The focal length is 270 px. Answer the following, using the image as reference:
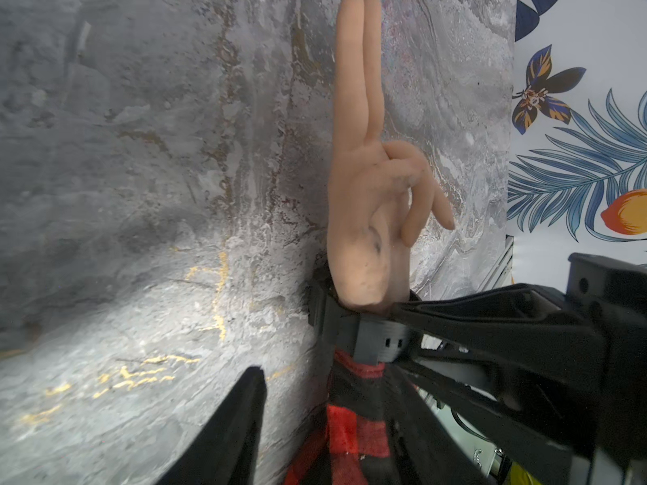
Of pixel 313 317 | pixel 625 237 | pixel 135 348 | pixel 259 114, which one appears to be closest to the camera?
pixel 135 348

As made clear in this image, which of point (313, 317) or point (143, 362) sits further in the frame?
point (313, 317)

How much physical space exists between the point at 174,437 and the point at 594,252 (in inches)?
28.07

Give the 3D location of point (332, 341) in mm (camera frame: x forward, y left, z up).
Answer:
(163, -5, -54)

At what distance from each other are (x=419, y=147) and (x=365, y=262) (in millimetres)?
172

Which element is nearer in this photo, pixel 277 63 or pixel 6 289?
pixel 6 289

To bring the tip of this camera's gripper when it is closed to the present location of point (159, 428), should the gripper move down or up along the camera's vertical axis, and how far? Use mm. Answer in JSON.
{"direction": "down", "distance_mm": 36}

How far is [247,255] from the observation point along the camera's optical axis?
15.0 cm

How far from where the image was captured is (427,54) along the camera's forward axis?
247 millimetres

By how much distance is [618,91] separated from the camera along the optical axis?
16.66 inches

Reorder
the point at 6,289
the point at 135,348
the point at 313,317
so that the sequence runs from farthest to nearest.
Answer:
1. the point at 313,317
2. the point at 135,348
3. the point at 6,289

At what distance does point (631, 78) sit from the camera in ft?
1.35

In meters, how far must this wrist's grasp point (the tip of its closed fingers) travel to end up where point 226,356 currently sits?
0.08

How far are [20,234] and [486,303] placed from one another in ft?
0.67

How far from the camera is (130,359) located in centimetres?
11.9

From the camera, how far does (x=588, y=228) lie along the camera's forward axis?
515 mm

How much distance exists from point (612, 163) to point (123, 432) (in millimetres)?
705

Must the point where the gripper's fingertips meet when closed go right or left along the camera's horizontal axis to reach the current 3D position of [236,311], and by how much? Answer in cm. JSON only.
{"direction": "left", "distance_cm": 4.8}

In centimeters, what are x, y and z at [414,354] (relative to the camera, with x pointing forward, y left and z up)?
(16.6, -5.4, -6.2)

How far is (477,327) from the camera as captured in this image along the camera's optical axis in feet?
0.43

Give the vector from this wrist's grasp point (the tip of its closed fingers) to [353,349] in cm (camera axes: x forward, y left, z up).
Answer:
(5.7, -1.6, -1.0)

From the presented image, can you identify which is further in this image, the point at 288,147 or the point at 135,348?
the point at 288,147

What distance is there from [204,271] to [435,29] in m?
0.29

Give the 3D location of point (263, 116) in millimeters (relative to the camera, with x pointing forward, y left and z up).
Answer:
(143, 32, 64)

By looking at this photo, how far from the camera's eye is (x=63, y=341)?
0.10 meters

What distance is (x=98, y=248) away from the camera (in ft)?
0.34

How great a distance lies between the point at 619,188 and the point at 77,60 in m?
0.71
